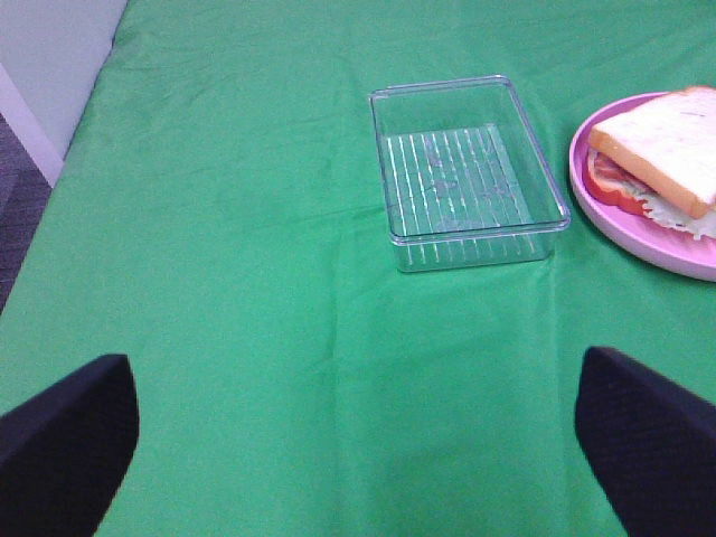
Q: How far off are the gripper fingertips from the plate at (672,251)? Give it in centimeters. Return JSON.
A: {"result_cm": 39}
Q: Is the separation between the sandwich and the tool tip below 30 centimetres? Return JSON.
A: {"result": false}
